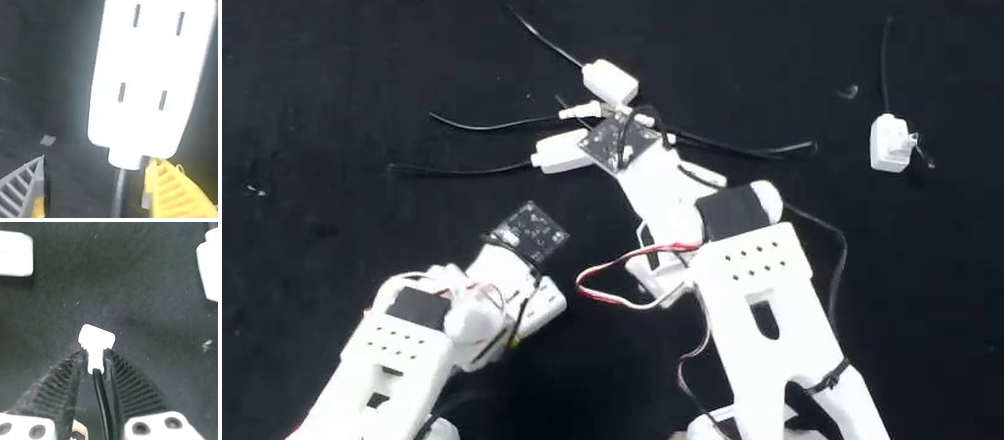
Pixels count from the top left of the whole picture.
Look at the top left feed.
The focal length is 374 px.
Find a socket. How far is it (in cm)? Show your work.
Position in the image: (150, 66)
Opposite edges: (94, 68), (199, 86)
Span in pixels = √((199 − 94)² + (86 − 68)²) = 107 px
True span ≈ 3.2 cm
Distance from the camera = focal length × true span ÷ span in pixels = 374 × 3.2 ÷ 107 = 11.2 cm
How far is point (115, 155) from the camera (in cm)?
11.8
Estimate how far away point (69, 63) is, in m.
0.13
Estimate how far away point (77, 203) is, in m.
0.14
